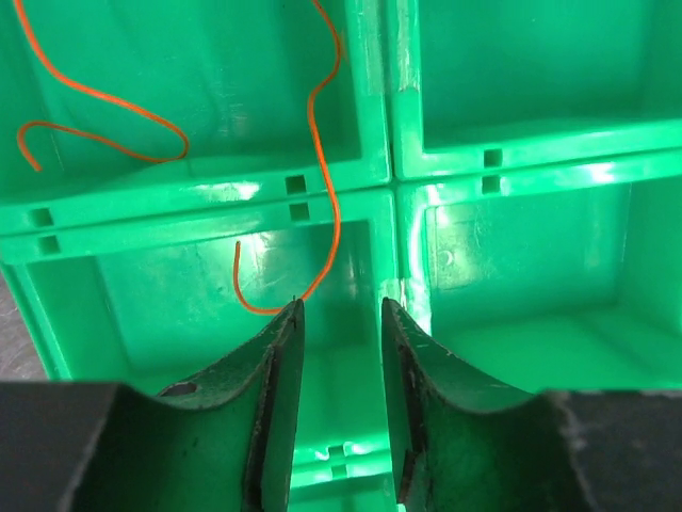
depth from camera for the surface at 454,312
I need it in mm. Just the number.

255

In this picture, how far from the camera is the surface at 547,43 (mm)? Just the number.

211

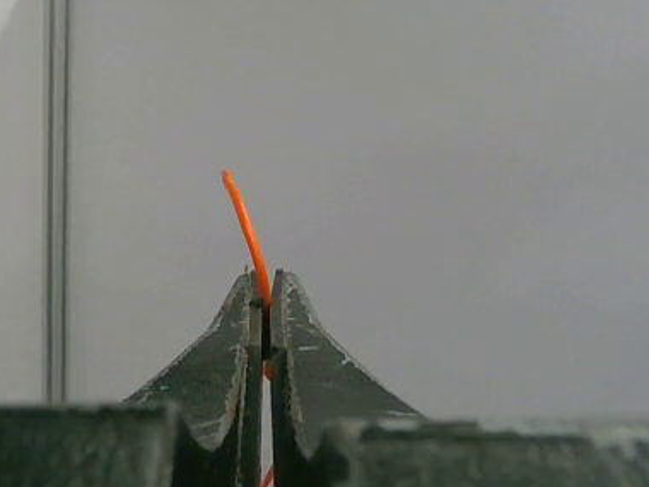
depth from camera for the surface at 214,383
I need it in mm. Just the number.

88

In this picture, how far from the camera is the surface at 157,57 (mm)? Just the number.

855

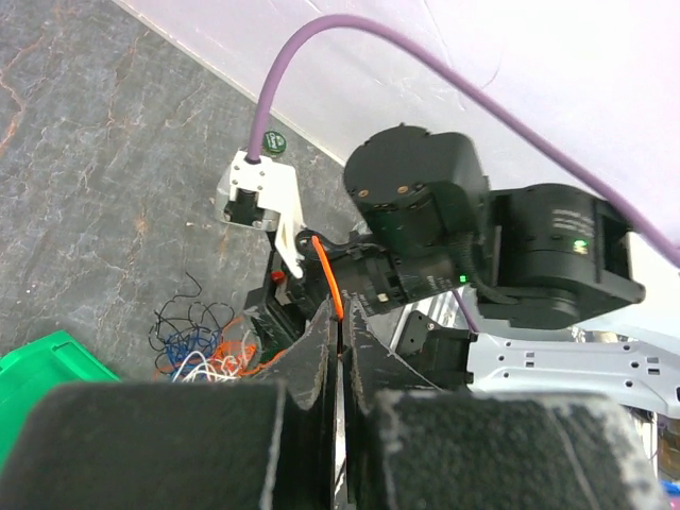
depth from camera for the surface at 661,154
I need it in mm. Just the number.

515

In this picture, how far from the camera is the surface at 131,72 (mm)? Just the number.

577

